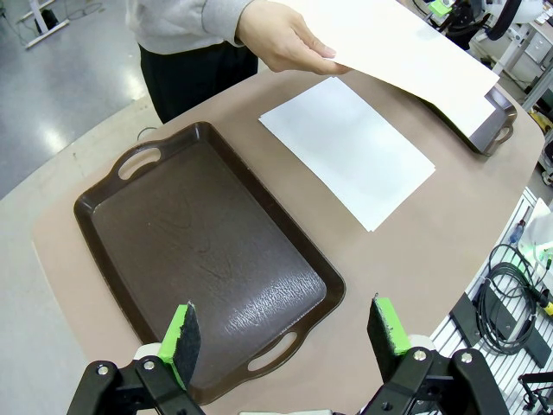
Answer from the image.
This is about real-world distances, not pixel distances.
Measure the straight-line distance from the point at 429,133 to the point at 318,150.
Just about 0.263m.

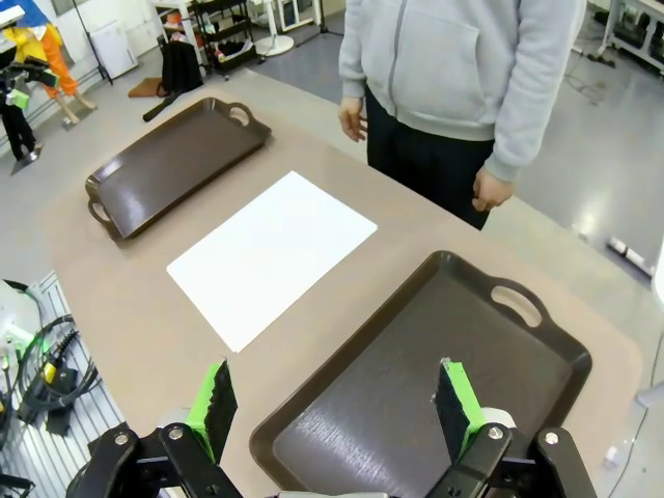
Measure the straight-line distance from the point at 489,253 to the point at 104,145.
Just about 2.866m.

